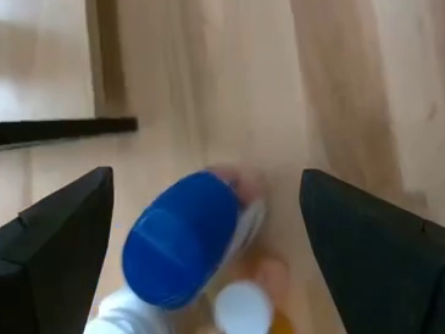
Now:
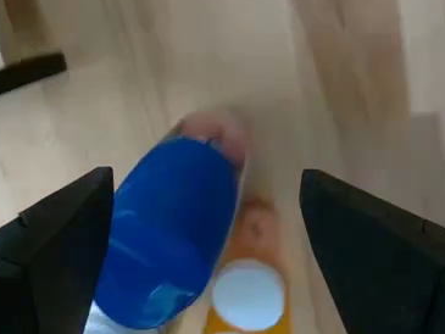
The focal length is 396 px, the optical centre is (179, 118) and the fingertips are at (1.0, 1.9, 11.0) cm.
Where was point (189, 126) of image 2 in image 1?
[215, 169]
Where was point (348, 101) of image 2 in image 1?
[349, 174]
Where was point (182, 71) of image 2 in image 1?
[221, 137]
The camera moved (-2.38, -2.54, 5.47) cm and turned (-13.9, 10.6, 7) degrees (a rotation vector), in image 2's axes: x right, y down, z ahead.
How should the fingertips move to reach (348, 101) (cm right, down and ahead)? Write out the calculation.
Same point in image 1: (349, 174)
Lens distortion: small
With the camera's turn undone = (349, 174) rotated by (13.9, -10.6, -7) degrees = (267, 61)
Parallax in x = 267 - 348 = -81 px
Pixels from centre = 267 - 179 = 88 px
Depth = (focal length × move right - pixels from centre × move ahead) / parallax = (396 × (-2.38) - 88 × 5.47) / (-81) = (-942.48 - 481.36) / (-81) = -1423.84 / (-81) = 17.6 cm
Right of the camera = (x - centre x) × depth / focal length = (348 - 179) × 17.6 / 396 = 7.5 cm
Down from the camera = (y - centre y) × depth / focal length = (101 - 118) × 17.6 / 396 = -0.8 cm
Offset = (right, down, depth) - fingertips = (7.5, -0.8, 17.6) - (1.0, 1.9, 11.0) = (6.5, -2.7, 6.6) cm
Between the fingers? no
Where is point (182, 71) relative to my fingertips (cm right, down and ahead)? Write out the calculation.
Same point in image 1: (221, 137)
Lens distortion: small
With the camera's turn undone = (221, 137) rotated by (13.9, -10.6, -7) degrees = (143, 39)
Parallax in x = 143 - 182 = -39 px
Pixels from centre = 143 - 179 = -36 px
Depth = (focal length × move right - pixels from centre × move ahead) / parallax = (396 × (-2.38) - (-36) × 5.47) / (-39) = (-942.48 - (-196.92)) / (-39) = -745.56 / (-39) = 19.1 cm
Right of the camera = (x - centre x) × depth / focal length = (182 - 179) × 19.1 / 396 = 0.1 cm
Down from the camera = (y - centre y) × depth / focal length = (71 - 118) × 19.1 / 396 = -2.3 cm
Offset = (right, down, depth) - fingertips = (0.1, -2.3, 19.1) - (1.0, 1.9, 11.0) = (-0.9, -4.2, 8.1) cm
Between the fingers? no
